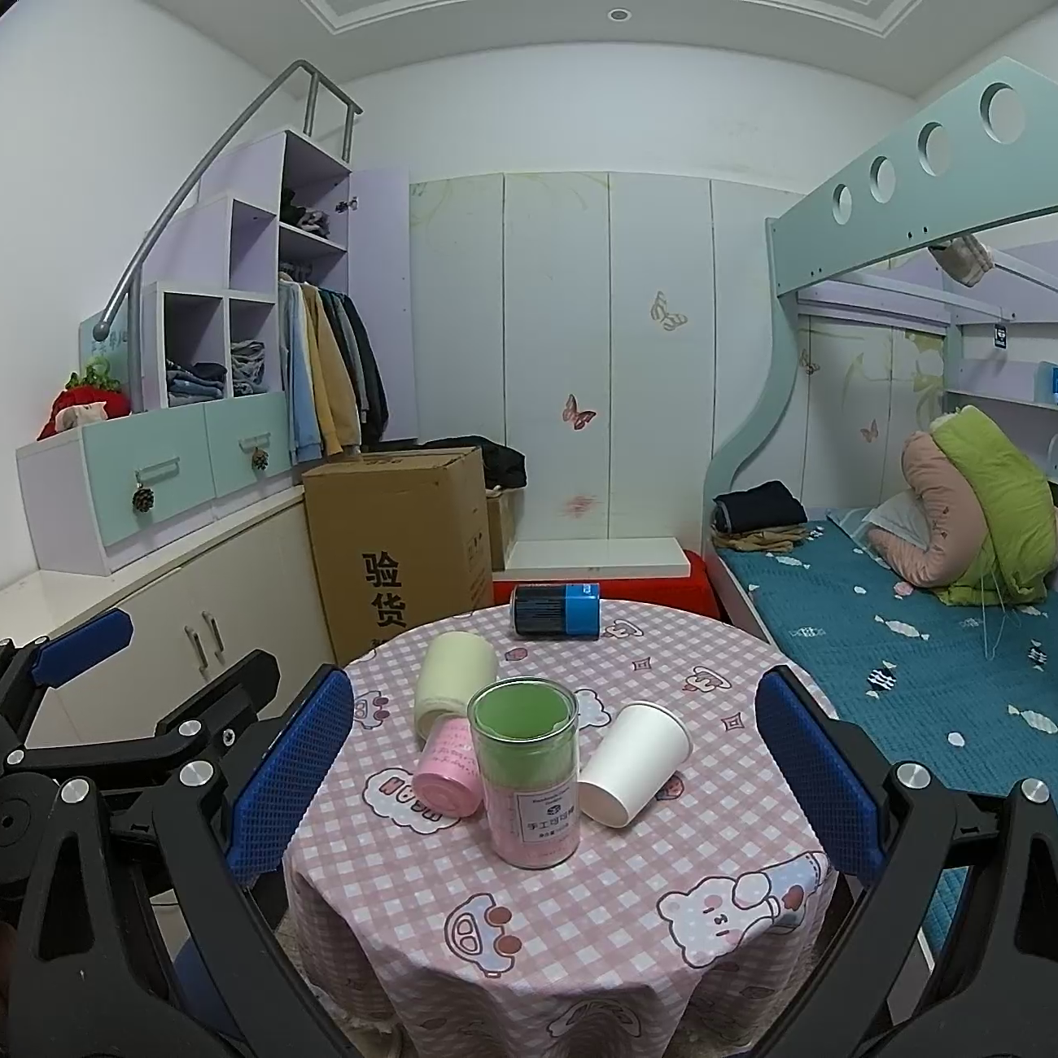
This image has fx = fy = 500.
Sweeping across the image from its right edge, which of the white paper cup or the pink roll seen at x=448, y=766 would the gripper draw level with first?
A) the pink roll B) the white paper cup
Answer:
B
Horizontally speaking, is the white paper cup between the cream roll seen at x=454, y=680 and the right edge of the image?
A) no B) yes
Answer:
B
